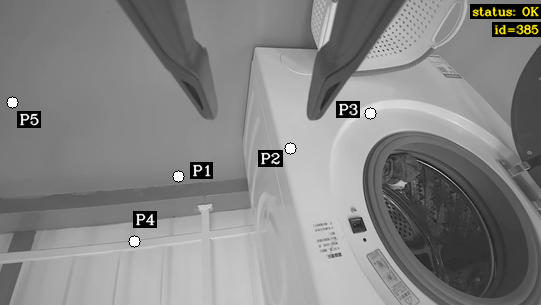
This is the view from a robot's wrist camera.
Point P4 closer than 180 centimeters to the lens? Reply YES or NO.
YES.
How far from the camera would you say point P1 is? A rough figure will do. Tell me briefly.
The camera is 100 centimeters from point P1.
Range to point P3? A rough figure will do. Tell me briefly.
49 centimeters.
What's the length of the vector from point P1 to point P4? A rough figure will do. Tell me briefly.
Just about 37 centimeters.
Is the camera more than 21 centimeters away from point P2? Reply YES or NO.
YES.
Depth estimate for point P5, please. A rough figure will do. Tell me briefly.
54 centimeters.
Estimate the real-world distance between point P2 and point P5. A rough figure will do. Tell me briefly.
That's roughly 71 centimeters.
